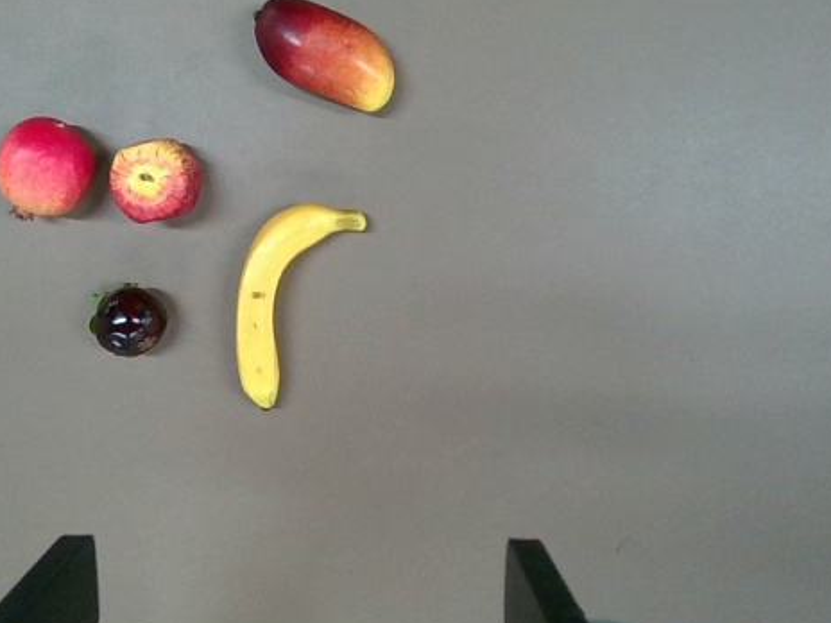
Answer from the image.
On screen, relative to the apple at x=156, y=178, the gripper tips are lower.
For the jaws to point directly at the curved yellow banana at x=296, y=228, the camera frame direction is up.
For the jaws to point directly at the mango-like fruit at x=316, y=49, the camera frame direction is up.
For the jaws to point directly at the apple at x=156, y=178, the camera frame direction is up.
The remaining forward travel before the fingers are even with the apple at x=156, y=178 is 0.392 meters.
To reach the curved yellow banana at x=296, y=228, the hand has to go left.
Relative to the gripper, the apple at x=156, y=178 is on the left.
